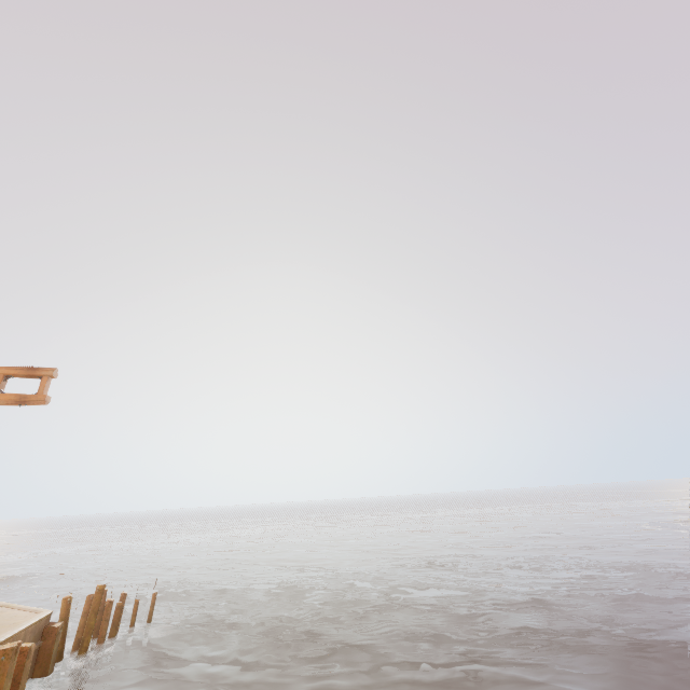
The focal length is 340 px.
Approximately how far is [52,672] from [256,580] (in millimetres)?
17059

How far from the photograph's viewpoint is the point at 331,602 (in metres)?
19.3

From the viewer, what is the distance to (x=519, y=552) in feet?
99.9

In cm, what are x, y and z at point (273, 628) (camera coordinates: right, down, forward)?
(-330, 1304, 1590)

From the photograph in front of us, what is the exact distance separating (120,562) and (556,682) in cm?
4543

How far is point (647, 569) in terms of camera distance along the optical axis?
2206 centimetres

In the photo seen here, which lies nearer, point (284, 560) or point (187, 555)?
point (284, 560)

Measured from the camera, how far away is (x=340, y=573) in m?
26.6

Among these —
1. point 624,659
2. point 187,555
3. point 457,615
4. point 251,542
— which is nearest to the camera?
point 624,659

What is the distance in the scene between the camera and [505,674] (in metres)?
10.8

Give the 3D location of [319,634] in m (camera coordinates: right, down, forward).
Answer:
(-1.09, 12.42, 14.80)

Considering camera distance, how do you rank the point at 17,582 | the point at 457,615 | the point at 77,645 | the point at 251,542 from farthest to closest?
the point at 251,542, the point at 17,582, the point at 457,615, the point at 77,645

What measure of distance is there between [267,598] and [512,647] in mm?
14149

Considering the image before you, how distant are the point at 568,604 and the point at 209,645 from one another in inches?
653

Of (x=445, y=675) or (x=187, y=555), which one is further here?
(x=187, y=555)

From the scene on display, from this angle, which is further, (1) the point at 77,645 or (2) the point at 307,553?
(2) the point at 307,553

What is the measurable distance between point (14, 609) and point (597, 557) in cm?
3469

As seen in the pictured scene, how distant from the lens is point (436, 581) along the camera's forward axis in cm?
2231

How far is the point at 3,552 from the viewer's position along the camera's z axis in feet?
191

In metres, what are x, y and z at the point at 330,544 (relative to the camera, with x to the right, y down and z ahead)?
(-1.81, 24.82, 42.81)

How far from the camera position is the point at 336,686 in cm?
1066

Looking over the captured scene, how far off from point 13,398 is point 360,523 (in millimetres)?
75457

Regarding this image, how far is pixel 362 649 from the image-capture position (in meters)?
13.1
